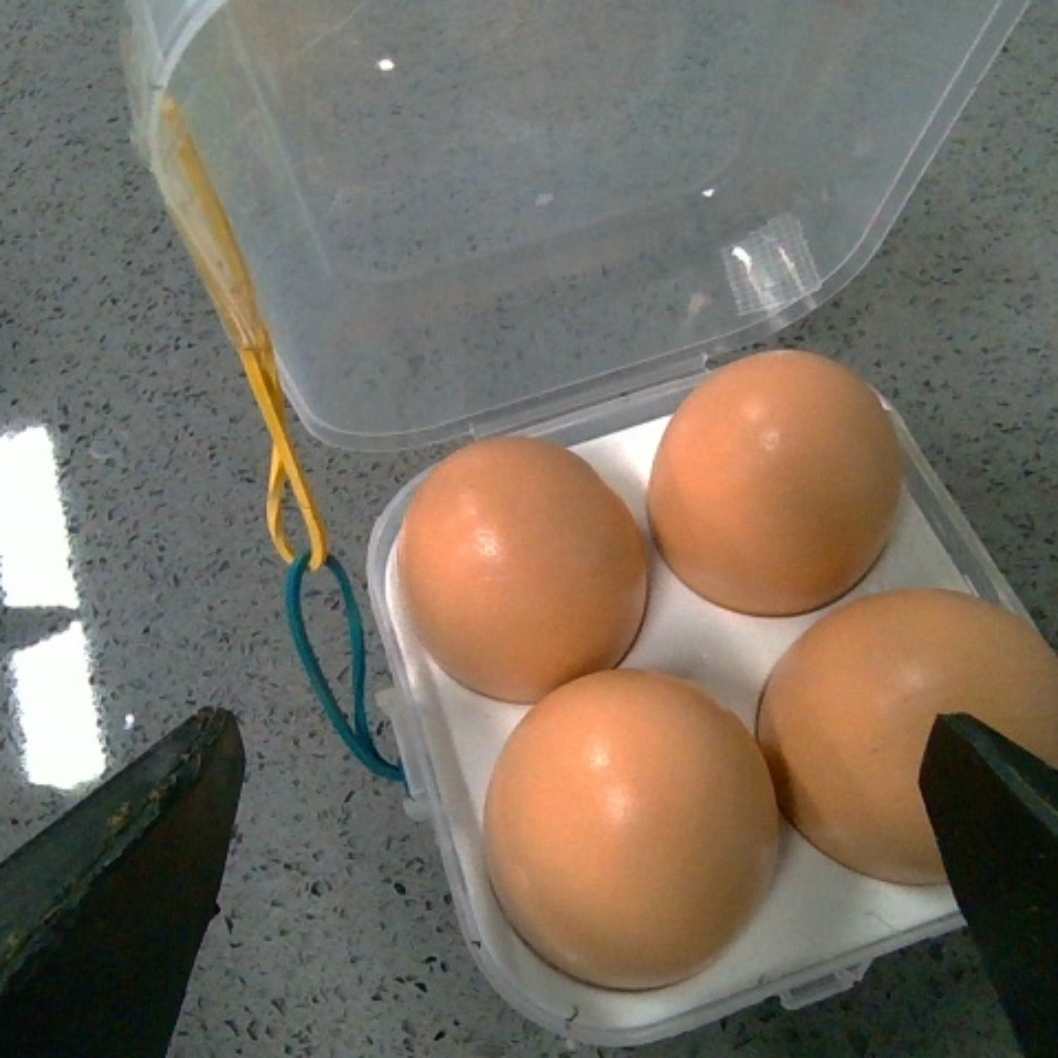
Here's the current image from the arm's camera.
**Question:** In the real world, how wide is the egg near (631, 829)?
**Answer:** ~4.2 cm

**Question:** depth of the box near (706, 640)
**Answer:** ~14.8 cm

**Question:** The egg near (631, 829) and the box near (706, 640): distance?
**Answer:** ~4.5 cm

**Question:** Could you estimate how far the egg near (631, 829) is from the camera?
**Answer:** ~11.2 cm

